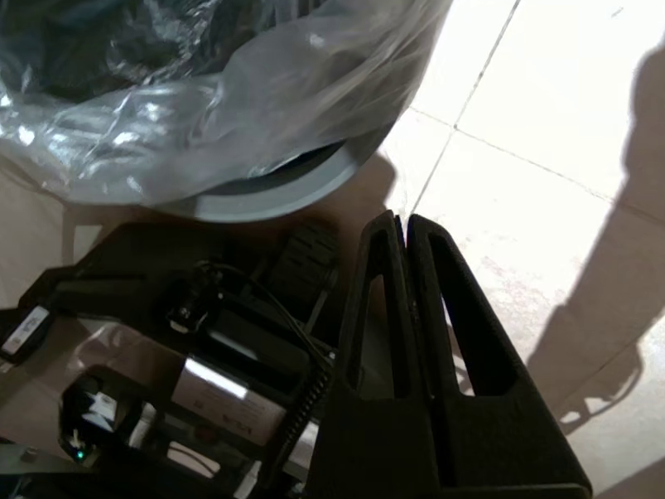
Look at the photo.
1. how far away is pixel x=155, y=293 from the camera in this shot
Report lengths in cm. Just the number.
48.7
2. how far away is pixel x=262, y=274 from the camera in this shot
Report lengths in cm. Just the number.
56.9
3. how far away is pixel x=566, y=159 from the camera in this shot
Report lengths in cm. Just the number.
49.3
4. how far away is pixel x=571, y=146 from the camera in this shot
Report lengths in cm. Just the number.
48.3
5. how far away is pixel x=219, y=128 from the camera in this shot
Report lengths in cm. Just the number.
23.0
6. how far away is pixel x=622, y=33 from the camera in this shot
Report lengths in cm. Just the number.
40.8
